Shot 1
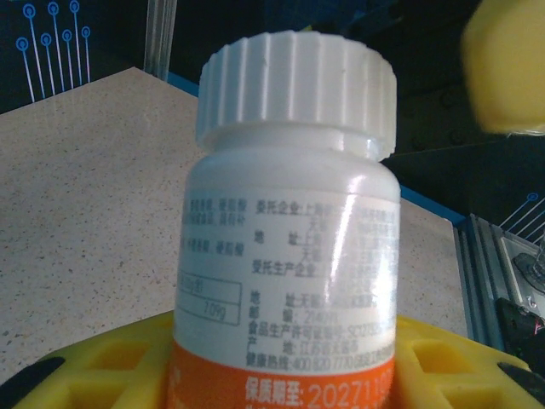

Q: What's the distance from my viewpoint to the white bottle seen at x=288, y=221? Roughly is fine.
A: 2 inches
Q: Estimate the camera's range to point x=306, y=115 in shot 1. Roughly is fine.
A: 2 inches
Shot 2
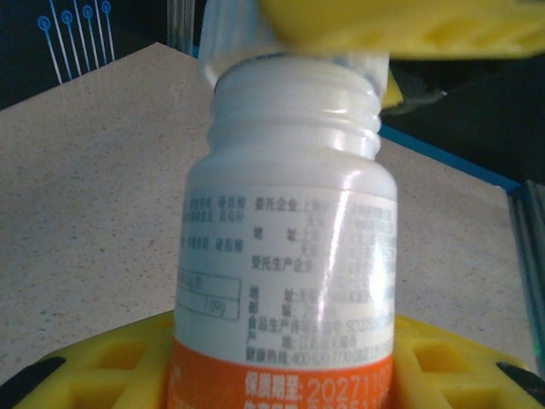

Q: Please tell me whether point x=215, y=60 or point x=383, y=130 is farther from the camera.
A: Point x=383, y=130
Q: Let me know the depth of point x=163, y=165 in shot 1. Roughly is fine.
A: 19 inches
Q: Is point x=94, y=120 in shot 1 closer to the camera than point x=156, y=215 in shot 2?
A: No
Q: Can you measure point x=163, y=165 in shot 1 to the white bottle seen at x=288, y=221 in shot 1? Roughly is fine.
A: 18 inches
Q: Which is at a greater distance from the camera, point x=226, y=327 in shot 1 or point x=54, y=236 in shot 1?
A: Point x=54, y=236 in shot 1
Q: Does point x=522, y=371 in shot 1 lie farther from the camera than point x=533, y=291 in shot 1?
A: No
